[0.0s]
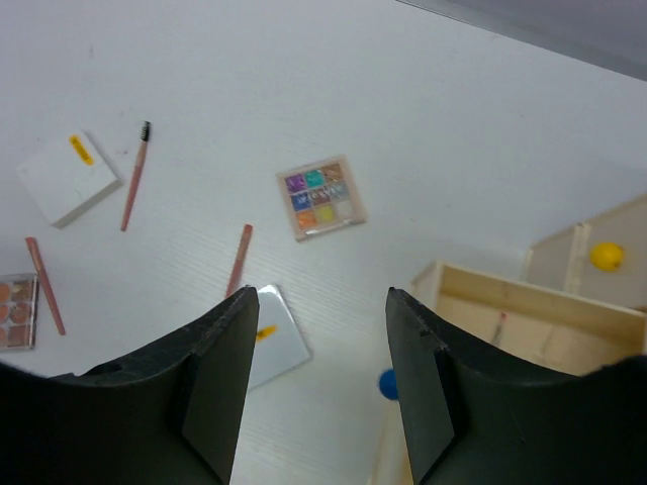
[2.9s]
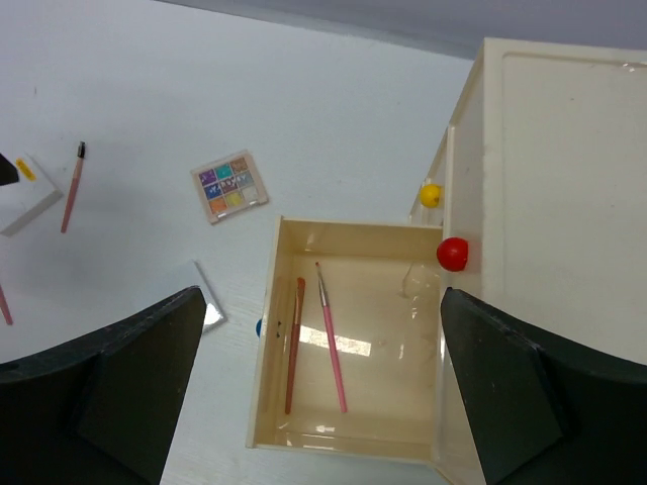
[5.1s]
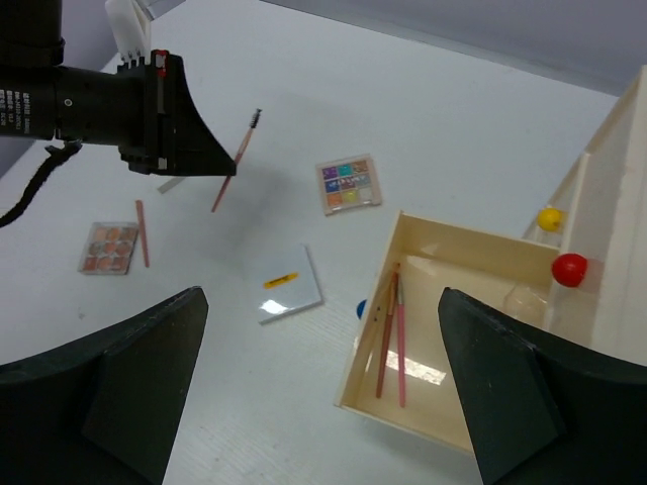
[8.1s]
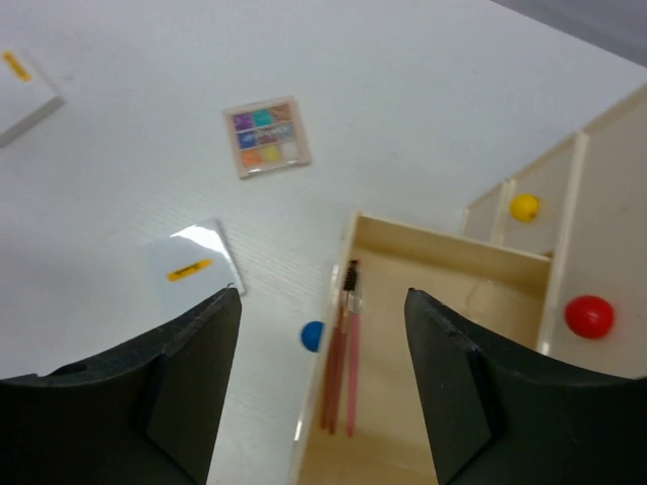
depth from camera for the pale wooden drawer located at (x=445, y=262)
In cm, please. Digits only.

27.9

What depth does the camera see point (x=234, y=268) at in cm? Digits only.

36.1

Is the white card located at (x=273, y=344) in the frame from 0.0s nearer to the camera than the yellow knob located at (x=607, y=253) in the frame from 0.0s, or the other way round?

yellow knob

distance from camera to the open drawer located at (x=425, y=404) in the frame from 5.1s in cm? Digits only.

31.3

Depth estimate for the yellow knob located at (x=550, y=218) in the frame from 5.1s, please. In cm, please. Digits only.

31.1

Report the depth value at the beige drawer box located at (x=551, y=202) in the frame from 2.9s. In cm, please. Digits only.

18.8

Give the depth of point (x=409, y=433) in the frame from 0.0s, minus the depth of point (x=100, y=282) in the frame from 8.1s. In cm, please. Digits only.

-24.7

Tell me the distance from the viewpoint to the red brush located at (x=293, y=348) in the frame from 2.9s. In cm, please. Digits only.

31.7

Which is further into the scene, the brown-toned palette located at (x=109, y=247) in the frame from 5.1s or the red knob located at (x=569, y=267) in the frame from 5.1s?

brown-toned palette

